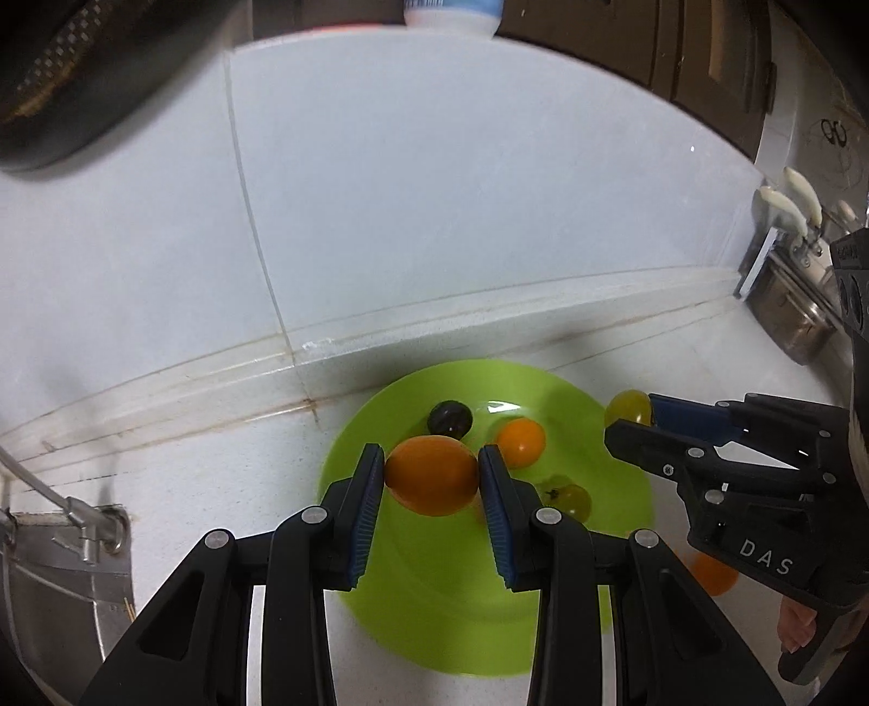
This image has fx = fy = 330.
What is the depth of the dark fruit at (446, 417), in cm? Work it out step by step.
True size: about 2.9 cm
Endpoints: (428, 414), (472, 423)
Apparent size = sqrt((472 - 428)^2 + (423 - 414)^2) = 45 px
Distance from the camera = focal length * true size / apparent size = 330 * 2.9 / 45 = 21.3 cm
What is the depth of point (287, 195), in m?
0.147
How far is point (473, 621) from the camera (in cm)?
14.3
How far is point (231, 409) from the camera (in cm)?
22.1
